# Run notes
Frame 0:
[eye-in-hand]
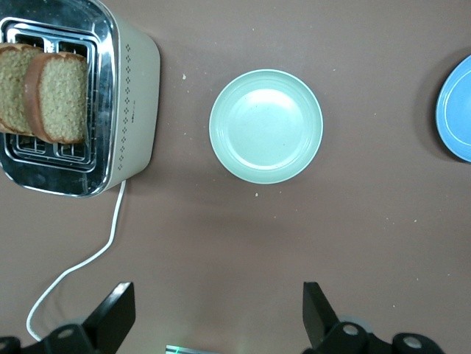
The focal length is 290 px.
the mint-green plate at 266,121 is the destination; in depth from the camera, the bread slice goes farther
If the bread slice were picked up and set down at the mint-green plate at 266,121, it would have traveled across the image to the right.
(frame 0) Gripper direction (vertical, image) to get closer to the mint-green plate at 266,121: up.
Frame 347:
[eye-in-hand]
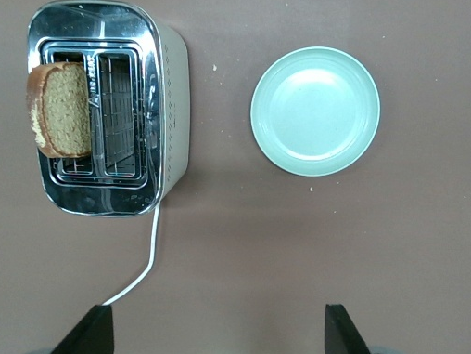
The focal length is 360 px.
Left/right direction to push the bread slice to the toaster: right.
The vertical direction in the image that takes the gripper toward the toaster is up.
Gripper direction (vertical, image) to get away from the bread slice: down.
